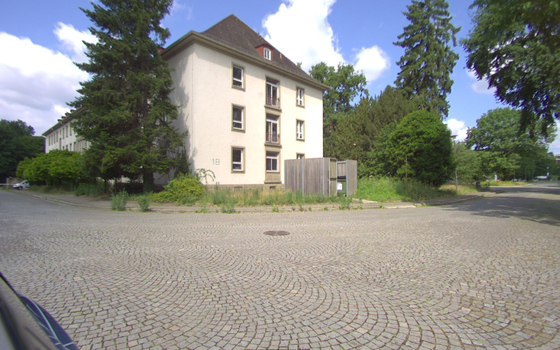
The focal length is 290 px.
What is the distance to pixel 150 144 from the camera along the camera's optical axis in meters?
19.5

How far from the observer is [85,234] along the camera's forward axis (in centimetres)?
784

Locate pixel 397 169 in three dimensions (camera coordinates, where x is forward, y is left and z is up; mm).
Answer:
(25218, -10518, 398)

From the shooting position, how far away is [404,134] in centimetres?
2380

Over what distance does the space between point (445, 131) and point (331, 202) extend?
1311 cm

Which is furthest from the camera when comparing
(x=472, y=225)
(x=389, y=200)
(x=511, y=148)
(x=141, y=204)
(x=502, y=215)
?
(x=511, y=148)

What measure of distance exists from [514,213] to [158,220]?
14.3m

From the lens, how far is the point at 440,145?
2264 centimetres

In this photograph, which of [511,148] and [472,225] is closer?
[472,225]

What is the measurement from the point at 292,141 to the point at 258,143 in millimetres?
4882

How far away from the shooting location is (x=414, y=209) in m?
14.3

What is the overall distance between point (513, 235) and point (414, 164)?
670 inches

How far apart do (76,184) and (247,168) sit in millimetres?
23193

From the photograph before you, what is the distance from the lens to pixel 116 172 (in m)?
22.8

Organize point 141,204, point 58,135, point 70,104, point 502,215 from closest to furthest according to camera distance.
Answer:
point 502,215 < point 141,204 < point 70,104 < point 58,135

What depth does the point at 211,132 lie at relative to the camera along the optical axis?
905 inches

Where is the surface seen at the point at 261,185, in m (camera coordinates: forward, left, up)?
(26.81, 1.28, -0.98)

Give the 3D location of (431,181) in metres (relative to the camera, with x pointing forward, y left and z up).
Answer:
(23.10, -12.37, -0.55)

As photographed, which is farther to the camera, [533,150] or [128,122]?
[533,150]

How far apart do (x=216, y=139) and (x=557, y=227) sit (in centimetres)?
2019

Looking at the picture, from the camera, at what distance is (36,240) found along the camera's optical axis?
23.3 feet

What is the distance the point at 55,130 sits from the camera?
196 feet

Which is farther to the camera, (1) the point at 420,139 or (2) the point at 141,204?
(1) the point at 420,139
